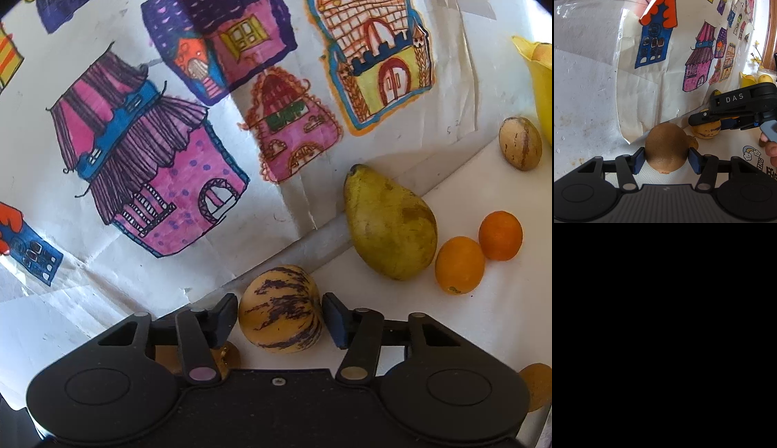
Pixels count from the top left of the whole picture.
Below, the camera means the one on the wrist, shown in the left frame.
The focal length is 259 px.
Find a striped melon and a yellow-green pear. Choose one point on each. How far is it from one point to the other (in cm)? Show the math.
Striped melon: at (280, 308), depth ≈ 11.4 cm
Yellow-green pear: at (391, 224), depth ≈ 12.7 cm
Difference in the image plane ≈ 7.0 cm
Depth difference = 12.7 - 11.4 = 1.3 cm
Distance = √(difference in the image plane² + depth difference²) = √(7.0² + 1.3²) = 7.1 cm
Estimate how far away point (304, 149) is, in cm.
13.1
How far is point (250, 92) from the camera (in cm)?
10.3
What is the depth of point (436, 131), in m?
0.151
